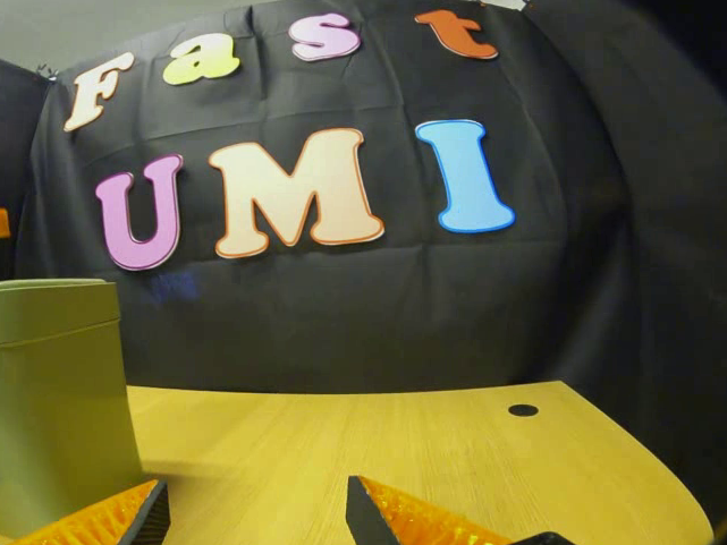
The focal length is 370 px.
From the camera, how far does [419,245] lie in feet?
2.547

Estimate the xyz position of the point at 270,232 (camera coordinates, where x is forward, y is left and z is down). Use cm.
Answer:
(80.9, 20.9, -10.6)

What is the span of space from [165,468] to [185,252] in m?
0.607

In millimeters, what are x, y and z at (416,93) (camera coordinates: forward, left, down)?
(801, -169, -513)

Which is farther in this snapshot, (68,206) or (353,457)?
(68,206)

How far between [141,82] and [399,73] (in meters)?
0.829

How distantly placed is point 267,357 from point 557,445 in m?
0.670

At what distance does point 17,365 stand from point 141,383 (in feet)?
2.768

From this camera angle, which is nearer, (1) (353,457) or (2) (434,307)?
(1) (353,457)

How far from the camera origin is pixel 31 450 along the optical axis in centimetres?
15.3

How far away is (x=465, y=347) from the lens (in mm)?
770

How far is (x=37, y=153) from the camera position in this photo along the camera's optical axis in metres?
0.879

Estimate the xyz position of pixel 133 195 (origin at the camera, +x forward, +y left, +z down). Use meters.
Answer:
(0.848, 0.623, -0.275)

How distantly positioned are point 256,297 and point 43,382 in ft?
2.060

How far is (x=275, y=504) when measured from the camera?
34.0 cm

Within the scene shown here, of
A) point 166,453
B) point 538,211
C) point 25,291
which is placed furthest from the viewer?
point 538,211

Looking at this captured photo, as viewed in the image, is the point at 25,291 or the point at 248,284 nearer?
the point at 25,291

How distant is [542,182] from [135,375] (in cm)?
124.2

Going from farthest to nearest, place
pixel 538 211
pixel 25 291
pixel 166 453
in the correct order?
pixel 538 211
pixel 166 453
pixel 25 291

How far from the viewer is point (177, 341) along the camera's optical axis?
2.734 feet

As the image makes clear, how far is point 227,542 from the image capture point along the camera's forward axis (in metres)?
0.253

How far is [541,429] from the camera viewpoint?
1.709ft

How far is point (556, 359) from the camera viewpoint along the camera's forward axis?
0.760 metres
